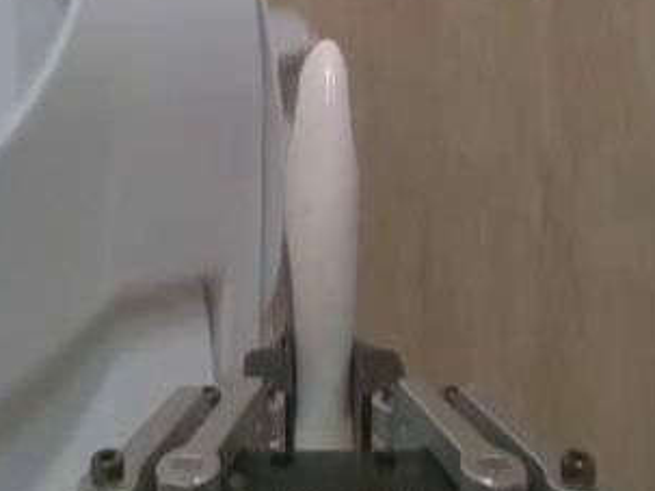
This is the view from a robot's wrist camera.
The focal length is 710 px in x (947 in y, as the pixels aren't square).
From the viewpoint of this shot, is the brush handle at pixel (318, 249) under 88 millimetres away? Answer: No
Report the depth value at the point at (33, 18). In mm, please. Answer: 332 millimetres
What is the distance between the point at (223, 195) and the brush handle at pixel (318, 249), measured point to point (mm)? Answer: 158 millimetres
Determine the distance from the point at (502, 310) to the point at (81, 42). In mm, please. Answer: 417 millimetres
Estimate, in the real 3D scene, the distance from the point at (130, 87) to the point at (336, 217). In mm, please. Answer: 144 millimetres
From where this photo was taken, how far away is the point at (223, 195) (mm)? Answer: 328 millimetres
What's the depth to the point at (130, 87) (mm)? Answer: 287 millimetres
